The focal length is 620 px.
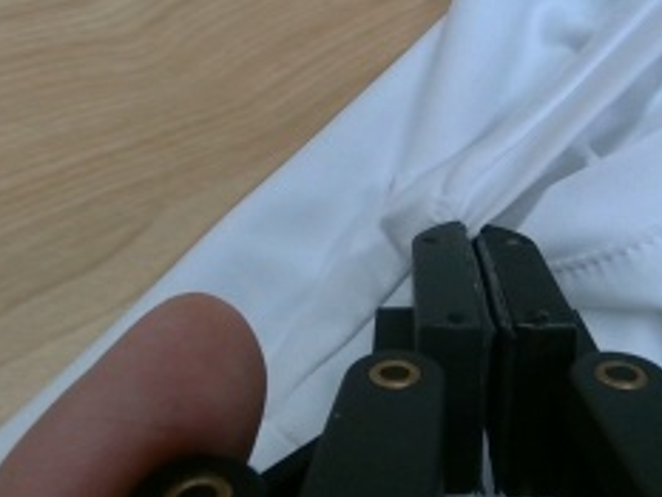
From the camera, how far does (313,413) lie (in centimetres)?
9.2

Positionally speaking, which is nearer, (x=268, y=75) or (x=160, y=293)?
(x=160, y=293)

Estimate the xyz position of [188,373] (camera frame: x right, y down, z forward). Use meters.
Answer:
(-0.015, 0.014, 0.070)

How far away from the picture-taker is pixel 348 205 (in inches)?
4.34

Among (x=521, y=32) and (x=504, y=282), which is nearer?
(x=504, y=282)

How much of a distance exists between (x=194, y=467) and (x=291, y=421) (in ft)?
0.097

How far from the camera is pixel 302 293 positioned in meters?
0.100

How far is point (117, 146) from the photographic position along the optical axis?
0.135 meters

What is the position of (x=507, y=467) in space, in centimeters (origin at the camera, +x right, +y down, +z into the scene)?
(2.3, 2.8, 7.7)

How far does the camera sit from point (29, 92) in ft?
0.468

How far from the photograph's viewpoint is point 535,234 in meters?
0.102

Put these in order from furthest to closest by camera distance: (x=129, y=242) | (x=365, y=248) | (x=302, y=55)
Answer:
1. (x=302, y=55)
2. (x=129, y=242)
3. (x=365, y=248)

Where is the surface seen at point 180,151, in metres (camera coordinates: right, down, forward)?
(-0.031, -0.020, 0.134)

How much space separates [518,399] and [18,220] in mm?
102

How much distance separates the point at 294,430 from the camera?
91 millimetres

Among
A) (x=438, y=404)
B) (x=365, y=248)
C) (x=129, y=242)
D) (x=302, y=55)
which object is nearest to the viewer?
(x=438, y=404)

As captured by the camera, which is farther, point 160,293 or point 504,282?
point 160,293

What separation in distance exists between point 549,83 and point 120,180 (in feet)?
0.295

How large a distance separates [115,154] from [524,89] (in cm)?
8.7

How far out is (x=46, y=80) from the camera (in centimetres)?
14.4

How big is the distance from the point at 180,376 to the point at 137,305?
2.10 inches

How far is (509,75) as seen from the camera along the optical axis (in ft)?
0.421

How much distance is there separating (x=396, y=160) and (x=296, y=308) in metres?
0.036
